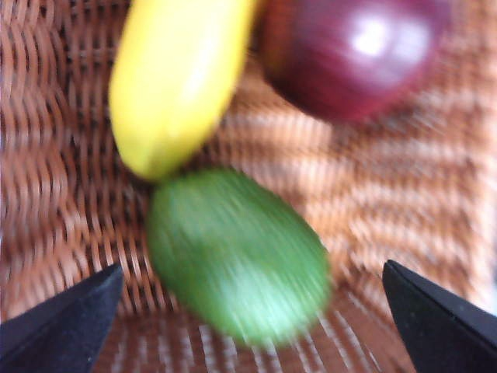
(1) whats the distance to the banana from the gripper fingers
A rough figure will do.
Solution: 73 mm
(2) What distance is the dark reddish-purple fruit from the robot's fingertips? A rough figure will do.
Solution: 79 mm
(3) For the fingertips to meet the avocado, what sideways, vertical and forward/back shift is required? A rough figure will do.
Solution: 7 mm to the left, then 8 mm up, then 3 mm back
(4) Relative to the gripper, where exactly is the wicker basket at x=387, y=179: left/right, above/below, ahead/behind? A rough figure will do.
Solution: 62 mm to the right, then 16 mm up, then 54 mm forward
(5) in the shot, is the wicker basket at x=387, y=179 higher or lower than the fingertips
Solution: higher
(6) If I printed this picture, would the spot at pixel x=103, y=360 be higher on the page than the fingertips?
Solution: no
